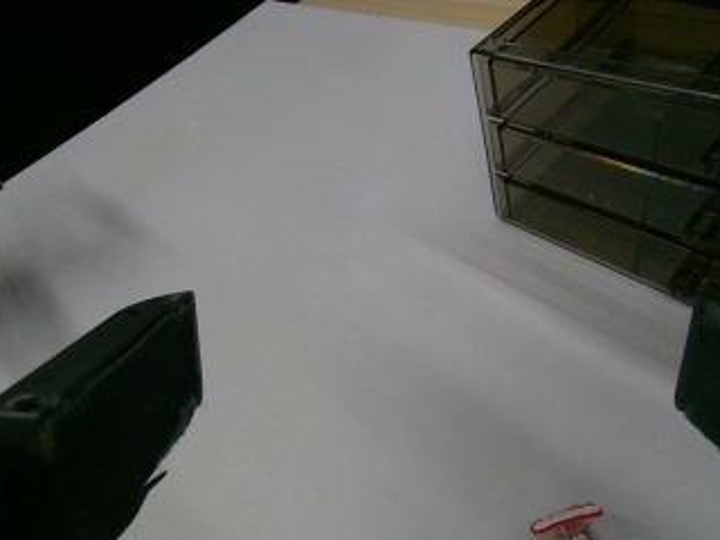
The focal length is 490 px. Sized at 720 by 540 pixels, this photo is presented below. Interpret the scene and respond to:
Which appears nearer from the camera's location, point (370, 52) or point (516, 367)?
point (516, 367)

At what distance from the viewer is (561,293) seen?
0.770 ft

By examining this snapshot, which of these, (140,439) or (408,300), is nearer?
(140,439)

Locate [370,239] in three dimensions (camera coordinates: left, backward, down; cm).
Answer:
(-0.7, -30.2, -1.9)

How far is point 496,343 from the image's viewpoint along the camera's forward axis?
23.1 centimetres

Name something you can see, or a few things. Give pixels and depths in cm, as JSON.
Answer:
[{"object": "chest", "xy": [689, 169], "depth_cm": 16.7}, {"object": "trinket", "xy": [565, 518], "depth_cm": 16.5}]

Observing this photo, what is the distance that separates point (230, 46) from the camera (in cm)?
57.5

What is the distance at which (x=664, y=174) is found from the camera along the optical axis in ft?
0.58

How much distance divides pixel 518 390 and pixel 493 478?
0.129 ft

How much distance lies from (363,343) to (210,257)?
145 mm

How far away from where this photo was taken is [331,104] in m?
0.42

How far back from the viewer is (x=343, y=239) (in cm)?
31.0

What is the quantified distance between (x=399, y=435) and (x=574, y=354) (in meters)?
0.09

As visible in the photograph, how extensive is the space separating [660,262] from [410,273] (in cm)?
12.4

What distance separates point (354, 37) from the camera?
48.4 centimetres

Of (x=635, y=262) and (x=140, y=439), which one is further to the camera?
(x=635, y=262)

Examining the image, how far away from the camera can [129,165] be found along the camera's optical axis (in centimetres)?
47.1

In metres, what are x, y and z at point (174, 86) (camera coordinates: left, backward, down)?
(0.205, -0.554, -0.204)
